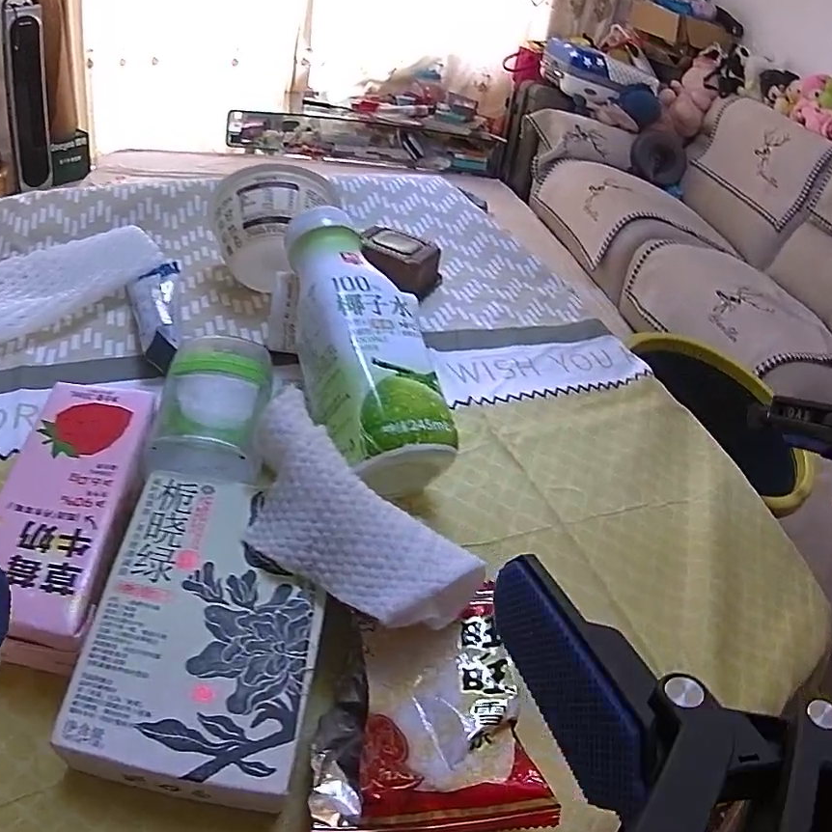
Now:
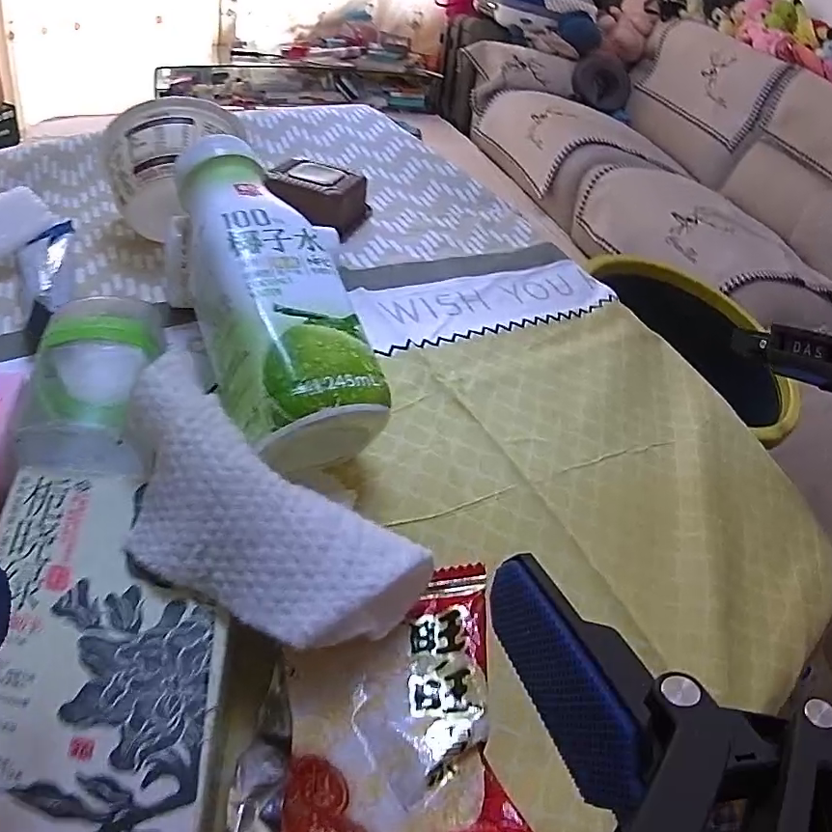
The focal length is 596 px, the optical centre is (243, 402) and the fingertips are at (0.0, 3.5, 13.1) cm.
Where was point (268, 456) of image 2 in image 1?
[363, 477]
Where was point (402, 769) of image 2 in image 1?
[451, 734]
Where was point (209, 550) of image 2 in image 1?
[317, 545]
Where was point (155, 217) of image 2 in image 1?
[260, 270]
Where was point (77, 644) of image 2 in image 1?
[203, 612]
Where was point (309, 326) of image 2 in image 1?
[399, 378]
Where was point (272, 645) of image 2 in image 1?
[358, 625]
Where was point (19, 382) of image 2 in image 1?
[151, 400]
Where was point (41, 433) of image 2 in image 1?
[175, 444]
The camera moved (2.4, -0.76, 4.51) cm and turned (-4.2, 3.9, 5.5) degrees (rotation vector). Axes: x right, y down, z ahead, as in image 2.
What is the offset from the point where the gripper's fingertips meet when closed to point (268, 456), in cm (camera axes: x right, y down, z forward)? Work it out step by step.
Same point in image 1: (363, 477)
Lens distortion: small
With the camera's turn undone = (363, 477) rotated by (4.2, -3.9, -5.5) degrees = (325, 423)
Shift in x = 325 − 268 = 57 px
Pixels from centre = 325 − 243 = 82 px
Depth = (focal length × move right − pixels from centre × move ahead) / shift = (596 × 2.4 − 82 × 4.51) / 57 = (1430.4 − 369.82) / 57 = 1060.58 / 57 = 18.6 cm
Right of the camera = (x − centre x) × depth / focal length = (268 − 243) × 18.6 / 596 = 0.8 cm
Down from the camera = (y − centre y) × depth / focal length = (456 − 402) × 18.6 / 596 = 1.7 cm
Offset = (right, down, depth) − fingertips = (0.8, 1.7, 18.6) − (0.0, 3.5, 13.1) = (0.8, -1.8, 5.5) cm
Between the fingers? no
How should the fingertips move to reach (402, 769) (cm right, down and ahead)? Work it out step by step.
Same point in image 1: (451, 734)
Lens distortion: large, but it has little effect on this depth
With the camera's turn undone = (451, 734) rotated by (4.2, -3.9, -5.5) degrees = (427, 654)
Shift in y = 654 − 769 = -115 px
Pixels from centre = 654 − 402 = 252 px
Depth = (focal length × move down − pixels from centre × move ahead) / shift = (596 × (-0.76) − 252 × 4.51) / (-115) = (-452.96 − 1136.52) / (-115) = -1589.48 / (-115) = 13.8 cm
Right of the camera ≈ 4.4 cm
Down from the camera ≈ 10.2 cm
Offset = (right, down, depth) − fingertips = (4.4, 10.2, 13.8) − (0.0, 3.5, 13.1) = (4.4, 6.7, 0.7) cm
Between the fingers? no
